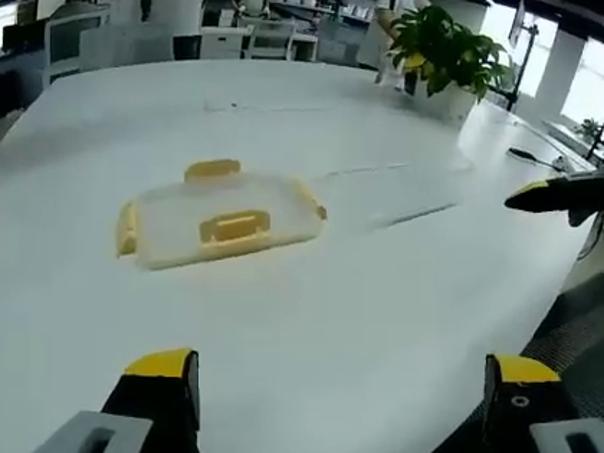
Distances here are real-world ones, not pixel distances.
Between point x=156, y=226 and point x=414, y=121, how far is it? -> approx. 65.1 cm
Point x=501, y=268 and point x=496, y=184: how much farther off is the second one? -> approx. 18.7 cm
Please tell me the depth of point x=156, y=226 as seen from the camera. -> approx. 26.2 cm
Tell me how far into the scene point x=342, y=125 sits, measured from the camera. -> approx. 55.3 cm
How far off is point x=414, y=121 from whoever took this picture? -> approx. 69.0 cm
